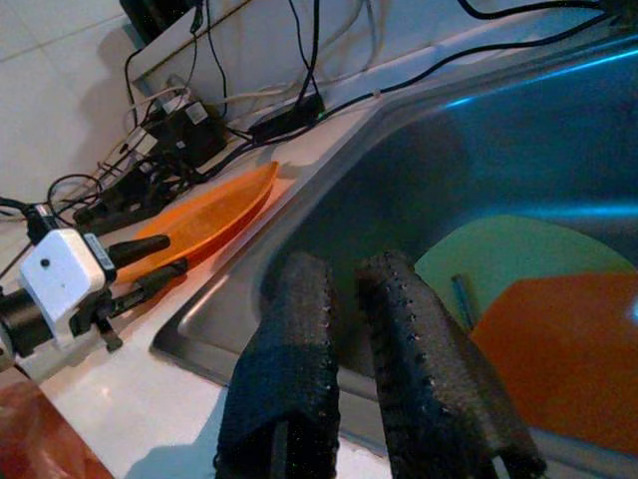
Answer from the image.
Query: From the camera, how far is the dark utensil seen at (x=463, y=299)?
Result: The dark utensil seen at (x=463, y=299) sits about 38.9 cm away.
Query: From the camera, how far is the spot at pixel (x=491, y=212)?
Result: The spot at pixel (x=491, y=212) sits about 45.4 cm away.
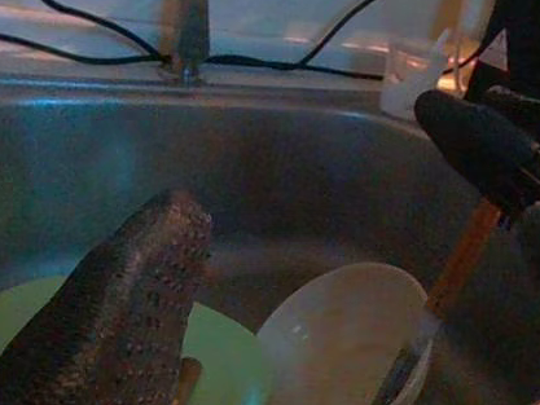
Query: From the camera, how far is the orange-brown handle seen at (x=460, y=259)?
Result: The orange-brown handle seen at (x=460, y=259) sits about 25.2 cm away.
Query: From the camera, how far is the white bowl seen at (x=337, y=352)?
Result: The white bowl seen at (x=337, y=352) sits about 42.1 cm away.
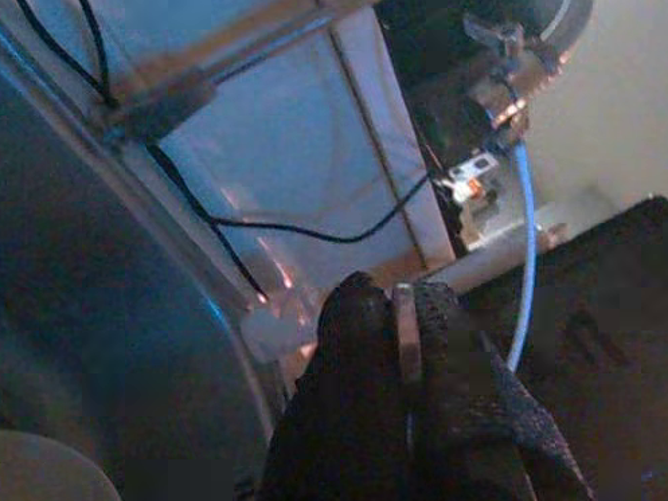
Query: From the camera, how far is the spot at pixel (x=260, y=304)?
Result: The spot at pixel (x=260, y=304) sits about 53.3 cm away.
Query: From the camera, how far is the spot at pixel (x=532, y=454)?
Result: The spot at pixel (x=532, y=454) sits about 5.9 cm away.
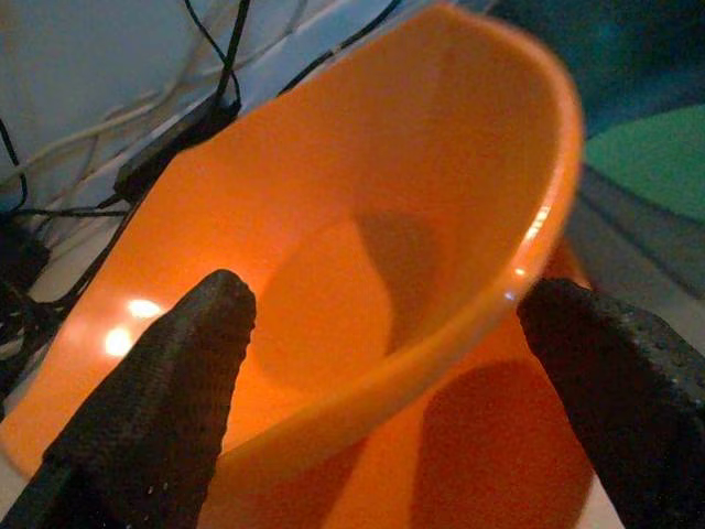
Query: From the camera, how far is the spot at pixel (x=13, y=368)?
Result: The spot at pixel (x=13, y=368) sits about 31.9 cm away.
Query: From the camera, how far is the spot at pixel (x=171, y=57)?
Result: The spot at pixel (x=171, y=57) sits about 40.7 cm away.
